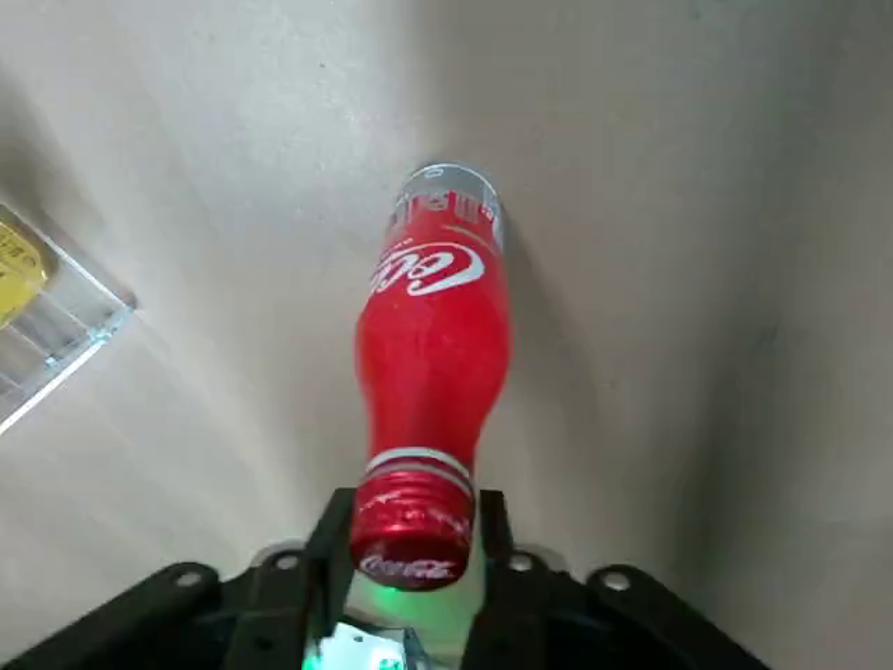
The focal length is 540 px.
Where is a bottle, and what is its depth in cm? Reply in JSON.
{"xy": [433, 335], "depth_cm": 15.1}
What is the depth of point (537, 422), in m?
0.34
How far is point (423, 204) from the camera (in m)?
0.21
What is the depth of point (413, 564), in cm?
11.6
